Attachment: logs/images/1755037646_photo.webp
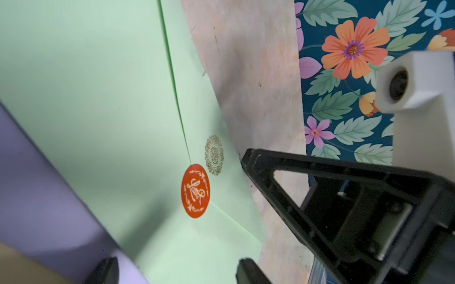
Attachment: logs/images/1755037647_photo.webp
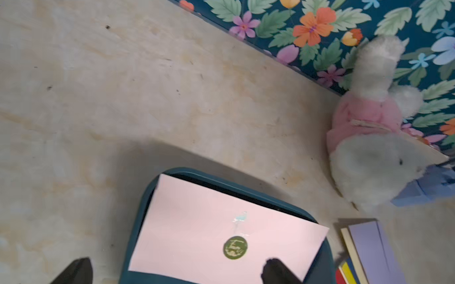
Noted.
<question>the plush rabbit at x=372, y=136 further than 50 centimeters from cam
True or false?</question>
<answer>False</answer>
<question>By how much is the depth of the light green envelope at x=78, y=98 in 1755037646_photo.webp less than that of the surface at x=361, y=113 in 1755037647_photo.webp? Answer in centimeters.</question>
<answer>36.3</answer>
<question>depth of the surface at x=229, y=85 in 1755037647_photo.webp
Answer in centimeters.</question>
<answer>42.8</answer>
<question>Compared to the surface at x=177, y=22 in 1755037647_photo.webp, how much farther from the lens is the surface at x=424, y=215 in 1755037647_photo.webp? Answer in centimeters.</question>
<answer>16.9</answer>
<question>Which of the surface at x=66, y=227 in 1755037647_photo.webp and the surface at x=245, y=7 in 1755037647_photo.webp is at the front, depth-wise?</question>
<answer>surface at x=66, y=227 in 1755037647_photo.webp</answer>
